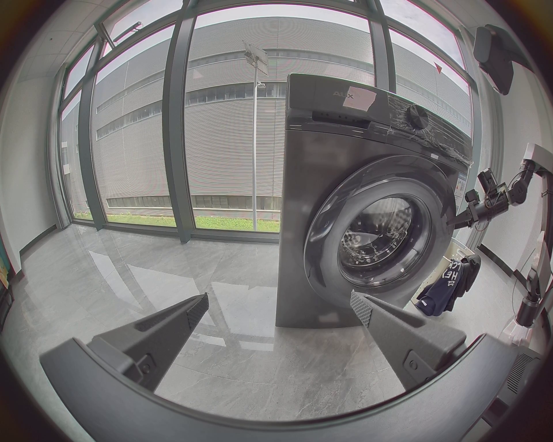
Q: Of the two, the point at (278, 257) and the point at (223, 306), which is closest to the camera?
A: The point at (223, 306).
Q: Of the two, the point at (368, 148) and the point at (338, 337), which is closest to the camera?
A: The point at (368, 148).
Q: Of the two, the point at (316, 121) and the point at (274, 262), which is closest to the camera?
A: The point at (316, 121).
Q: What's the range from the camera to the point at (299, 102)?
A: 23 cm.
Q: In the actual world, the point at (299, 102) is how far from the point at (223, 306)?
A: 83 cm.
